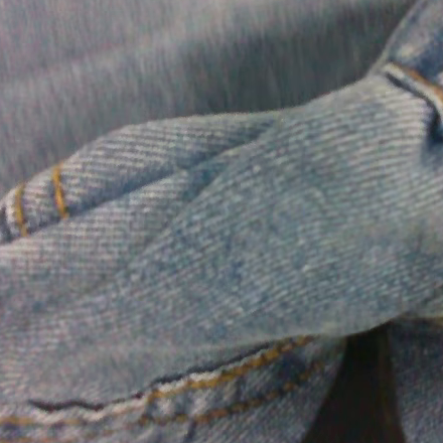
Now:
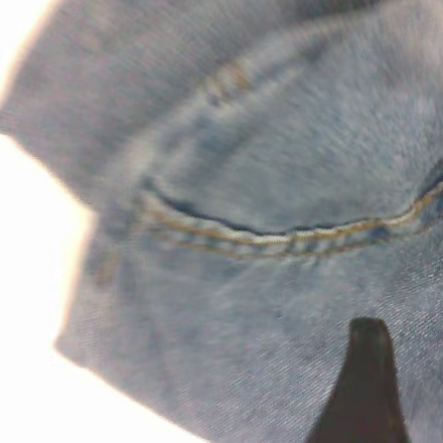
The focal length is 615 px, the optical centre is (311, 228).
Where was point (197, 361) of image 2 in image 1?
out of view
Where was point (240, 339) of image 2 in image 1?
out of view
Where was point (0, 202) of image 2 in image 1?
out of view
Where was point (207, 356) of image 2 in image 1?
out of view
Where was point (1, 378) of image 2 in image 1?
out of view
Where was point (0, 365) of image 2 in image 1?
out of view
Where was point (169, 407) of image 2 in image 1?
out of view
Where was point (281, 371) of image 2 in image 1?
out of view
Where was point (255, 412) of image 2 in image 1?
out of view
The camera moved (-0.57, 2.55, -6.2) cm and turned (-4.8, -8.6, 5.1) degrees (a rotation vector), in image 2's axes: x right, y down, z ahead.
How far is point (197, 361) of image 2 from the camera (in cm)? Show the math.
In image 1: out of view, so can't triangulate
Estimated depth ~ 23.0 cm
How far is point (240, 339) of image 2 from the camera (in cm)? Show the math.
In image 1: out of view, so can't triangulate
Estimated depth ~ 22.7 cm
